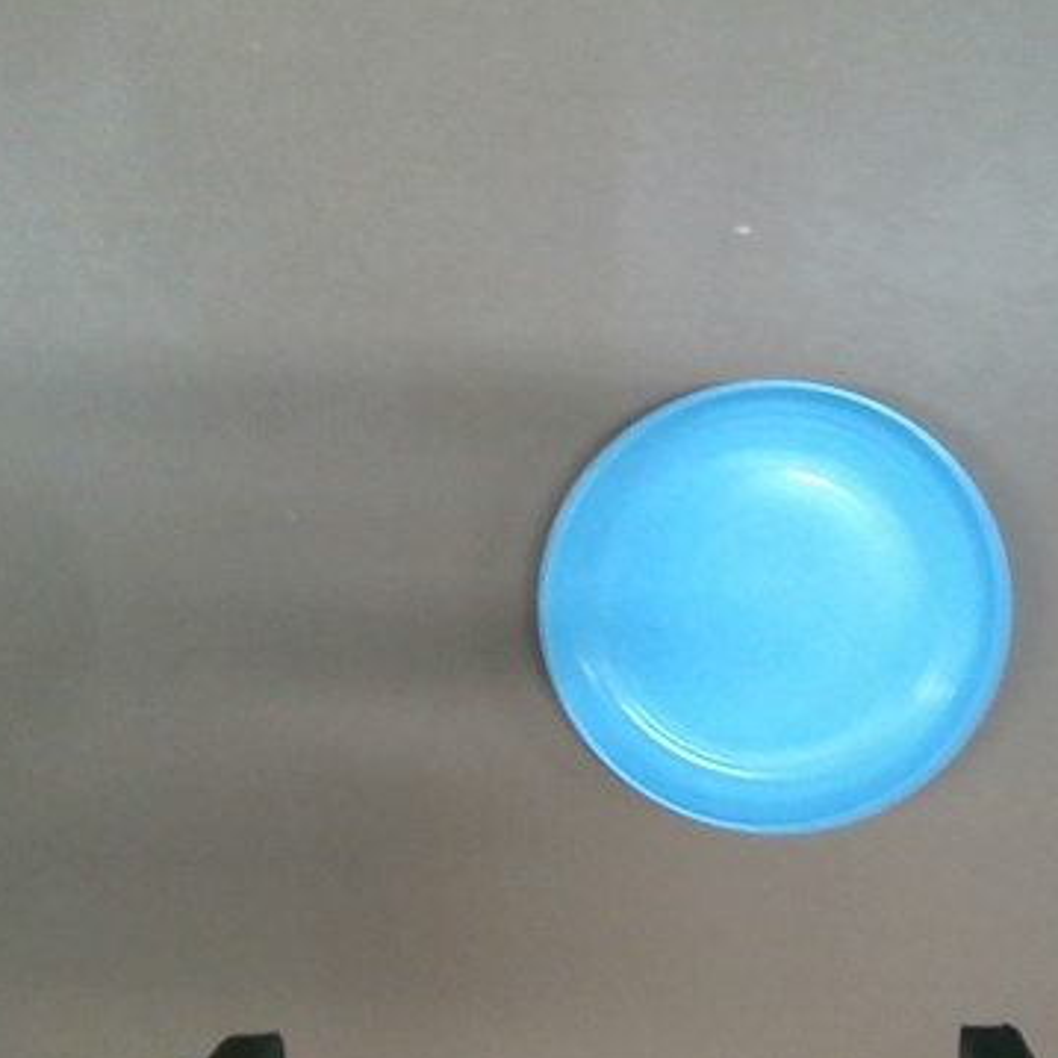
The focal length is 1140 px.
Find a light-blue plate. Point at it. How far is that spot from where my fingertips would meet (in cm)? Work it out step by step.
Where the fingertips would meet: at (625, 1047), depth: about 16.4 cm
Light-blue plate: at (773, 599), depth: about 49.0 cm
Forward = object depth - fingertip depth = 49.0 - 16.4 = 32.6 cm
Right of the fingertips: about 4.2 cm
Down from the fingertips: about -7.4 cm
Distance = sqrt(forward^2 + right^2 + down^2) = sqrt(32.6^2 + 4.2^2 + (-7.4)^2) = 33.7 cm
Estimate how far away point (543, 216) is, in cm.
46.0
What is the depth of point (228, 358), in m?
0.483
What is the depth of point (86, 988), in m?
0.572
